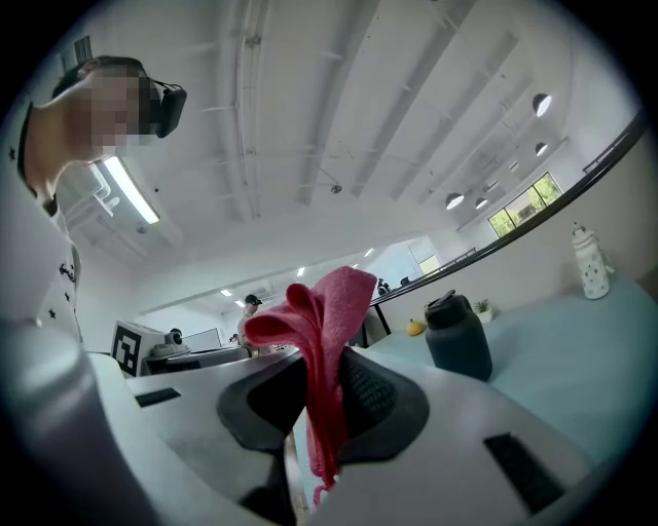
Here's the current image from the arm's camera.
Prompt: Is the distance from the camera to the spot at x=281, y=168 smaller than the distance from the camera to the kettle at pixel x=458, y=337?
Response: no

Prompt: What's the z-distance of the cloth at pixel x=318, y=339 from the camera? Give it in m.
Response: around 0.093 m

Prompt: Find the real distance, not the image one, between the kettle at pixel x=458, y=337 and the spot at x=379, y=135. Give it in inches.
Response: around 145.4 in

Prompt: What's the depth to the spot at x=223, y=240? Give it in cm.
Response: around 262.4 cm

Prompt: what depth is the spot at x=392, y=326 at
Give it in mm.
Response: around 1045 mm

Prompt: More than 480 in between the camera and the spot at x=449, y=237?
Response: no

